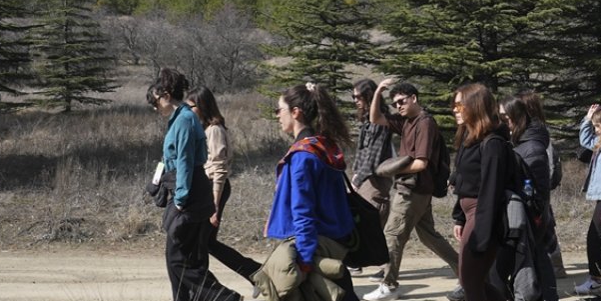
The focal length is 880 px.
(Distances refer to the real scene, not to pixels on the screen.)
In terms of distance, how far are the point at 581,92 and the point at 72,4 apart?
24.1m

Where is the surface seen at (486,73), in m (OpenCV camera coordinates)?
(5.18, -2.13, 24.01)

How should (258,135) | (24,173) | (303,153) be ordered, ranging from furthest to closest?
(258,135)
(24,173)
(303,153)

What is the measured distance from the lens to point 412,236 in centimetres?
1231

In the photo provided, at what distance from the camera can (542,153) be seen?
7732mm

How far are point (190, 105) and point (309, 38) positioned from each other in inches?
819

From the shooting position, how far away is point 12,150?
27.8 metres

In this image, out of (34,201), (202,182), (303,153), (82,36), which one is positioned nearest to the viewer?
(303,153)

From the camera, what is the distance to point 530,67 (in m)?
24.8

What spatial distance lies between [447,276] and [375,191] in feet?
6.40

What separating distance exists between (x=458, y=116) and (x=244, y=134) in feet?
75.5

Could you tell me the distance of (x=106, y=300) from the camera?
8.90 m

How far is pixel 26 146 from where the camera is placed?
28805mm

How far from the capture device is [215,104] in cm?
817

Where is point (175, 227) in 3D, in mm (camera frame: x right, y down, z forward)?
(-1049, 643, 7643)

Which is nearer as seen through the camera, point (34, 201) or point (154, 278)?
point (154, 278)

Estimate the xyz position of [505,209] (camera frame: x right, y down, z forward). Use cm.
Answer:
(143, 41, 605)

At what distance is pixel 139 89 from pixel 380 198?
41711 millimetres

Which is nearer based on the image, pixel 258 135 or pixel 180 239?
pixel 180 239

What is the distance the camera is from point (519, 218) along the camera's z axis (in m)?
6.04

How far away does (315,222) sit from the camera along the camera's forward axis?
556 centimetres

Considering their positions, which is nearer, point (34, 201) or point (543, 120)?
point (543, 120)

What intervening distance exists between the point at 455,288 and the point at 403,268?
1.52m
